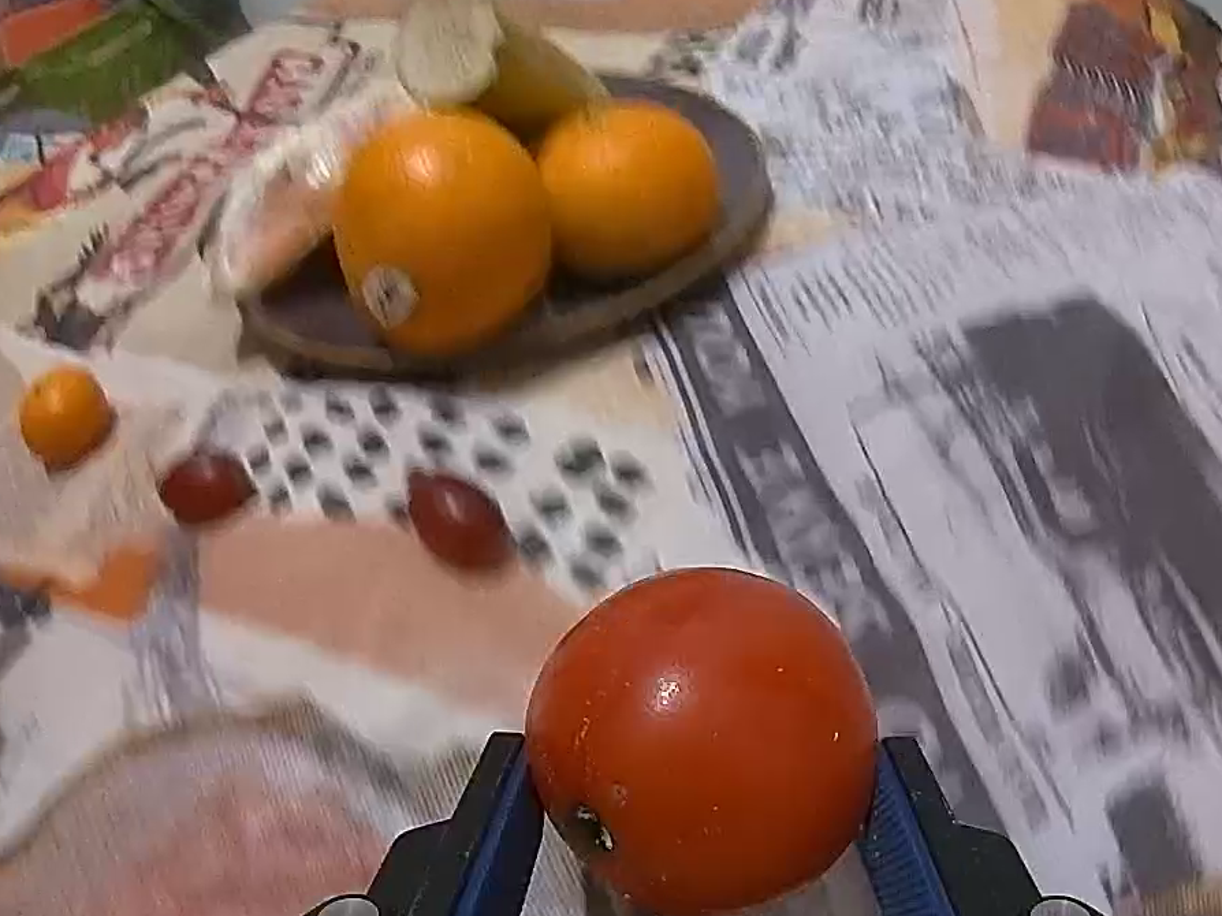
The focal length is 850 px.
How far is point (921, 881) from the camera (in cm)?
8.4
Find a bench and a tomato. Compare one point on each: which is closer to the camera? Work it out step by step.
Bench: at (1132, 416), depth ≈ 21.1 cm
Tomato: at (704, 744), depth ≈ 9.5 cm
Compare the depths: 9.5 < 21.1
Closer: tomato
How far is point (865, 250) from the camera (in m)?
0.258
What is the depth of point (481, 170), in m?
0.188
